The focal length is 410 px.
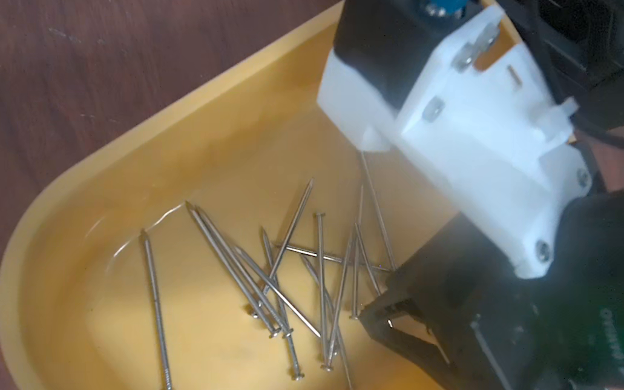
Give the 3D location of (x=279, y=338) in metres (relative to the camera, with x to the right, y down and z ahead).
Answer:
(-0.016, 0.070, 0.205)

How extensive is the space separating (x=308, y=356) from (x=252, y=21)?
0.17m

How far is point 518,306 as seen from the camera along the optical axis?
11.7 centimetres

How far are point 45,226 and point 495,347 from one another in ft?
0.47

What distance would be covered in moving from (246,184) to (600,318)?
0.16 m

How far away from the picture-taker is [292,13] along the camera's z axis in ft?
0.81

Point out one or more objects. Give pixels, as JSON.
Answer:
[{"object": "yellow storage box", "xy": [57, 320]}]

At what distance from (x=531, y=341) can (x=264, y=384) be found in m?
0.13

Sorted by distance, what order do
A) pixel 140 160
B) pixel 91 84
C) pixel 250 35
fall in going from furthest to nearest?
1. pixel 250 35
2. pixel 91 84
3. pixel 140 160

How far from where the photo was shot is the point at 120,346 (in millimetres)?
185

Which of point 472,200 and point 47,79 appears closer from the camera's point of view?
point 472,200

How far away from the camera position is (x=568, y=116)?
12.7 centimetres

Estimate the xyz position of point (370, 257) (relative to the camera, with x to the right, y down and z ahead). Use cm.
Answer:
(3.4, 3.5, 22.8)

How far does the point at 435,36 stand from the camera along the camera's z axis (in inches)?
4.59

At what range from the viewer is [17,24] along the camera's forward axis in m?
0.20

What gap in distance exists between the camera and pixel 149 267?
0.20m

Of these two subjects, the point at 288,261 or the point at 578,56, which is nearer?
the point at 288,261

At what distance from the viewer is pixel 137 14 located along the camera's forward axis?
0.22m
